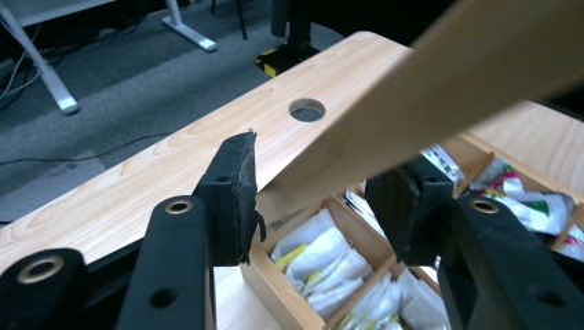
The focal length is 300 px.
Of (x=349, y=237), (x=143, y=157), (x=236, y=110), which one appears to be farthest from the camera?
(x=236, y=110)

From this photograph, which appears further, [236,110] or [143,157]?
[236,110]

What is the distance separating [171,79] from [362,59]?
52.01 inches

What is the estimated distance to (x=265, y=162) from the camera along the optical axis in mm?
344

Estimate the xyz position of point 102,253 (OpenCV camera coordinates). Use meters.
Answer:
(-0.172, 0.082, 0.271)

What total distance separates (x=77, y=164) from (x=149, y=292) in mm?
1401

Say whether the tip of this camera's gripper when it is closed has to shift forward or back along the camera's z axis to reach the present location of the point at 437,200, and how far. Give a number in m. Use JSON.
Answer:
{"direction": "back", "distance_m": 0.036}

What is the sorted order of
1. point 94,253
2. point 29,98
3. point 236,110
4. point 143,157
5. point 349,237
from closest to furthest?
1. point 349,237
2. point 94,253
3. point 143,157
4. point 236,110
5. point 29,98

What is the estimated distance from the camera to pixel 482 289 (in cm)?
5.6

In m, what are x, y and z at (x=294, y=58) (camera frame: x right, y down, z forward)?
(0.018, -0.560, 1.570)

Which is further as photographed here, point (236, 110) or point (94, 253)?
point (236, 110)

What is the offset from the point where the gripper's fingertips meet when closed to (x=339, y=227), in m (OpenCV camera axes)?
(0.028, 0.044, 0.126)

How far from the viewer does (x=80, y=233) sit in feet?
0.930

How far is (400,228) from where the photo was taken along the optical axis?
0.086 meters

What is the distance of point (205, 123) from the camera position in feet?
1.265

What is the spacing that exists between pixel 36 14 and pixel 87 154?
77.6cm

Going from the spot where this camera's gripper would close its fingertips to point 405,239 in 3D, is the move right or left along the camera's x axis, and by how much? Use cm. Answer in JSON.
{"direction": "right", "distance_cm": 2.2}

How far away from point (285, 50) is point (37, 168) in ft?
4.088

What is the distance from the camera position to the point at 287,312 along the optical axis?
183mm

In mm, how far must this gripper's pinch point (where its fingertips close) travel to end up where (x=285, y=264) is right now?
128

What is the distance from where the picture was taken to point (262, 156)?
0.350 m

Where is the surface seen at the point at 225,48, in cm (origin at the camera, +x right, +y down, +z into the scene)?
(-38.3, -68.0, 174.4)

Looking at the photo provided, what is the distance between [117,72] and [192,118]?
23.35 inches

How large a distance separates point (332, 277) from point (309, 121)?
8.78 inches

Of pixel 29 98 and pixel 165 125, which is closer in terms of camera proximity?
pixel 165 125

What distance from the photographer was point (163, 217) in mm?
67

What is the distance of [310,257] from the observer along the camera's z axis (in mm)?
224
